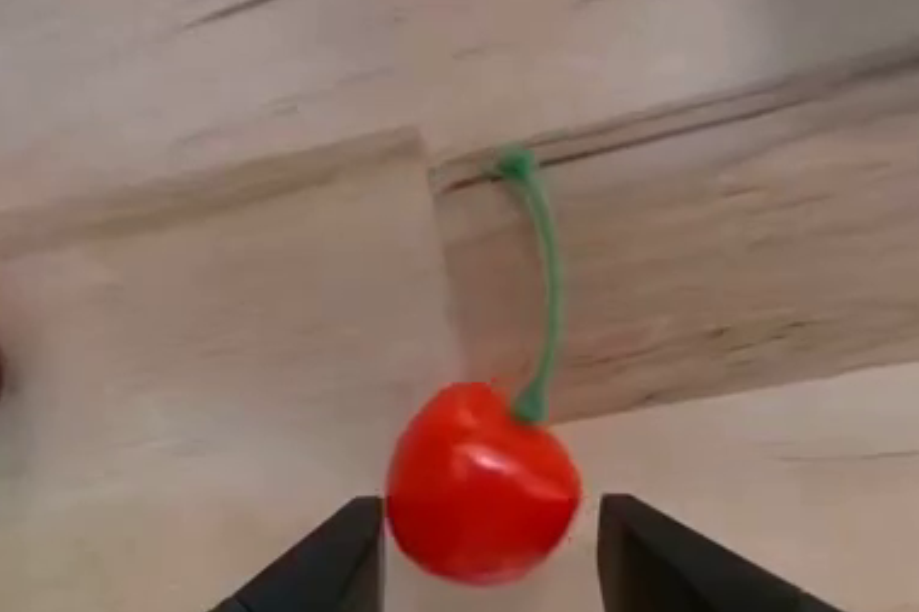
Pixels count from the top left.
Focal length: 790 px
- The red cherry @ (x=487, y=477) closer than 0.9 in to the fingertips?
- Yes.
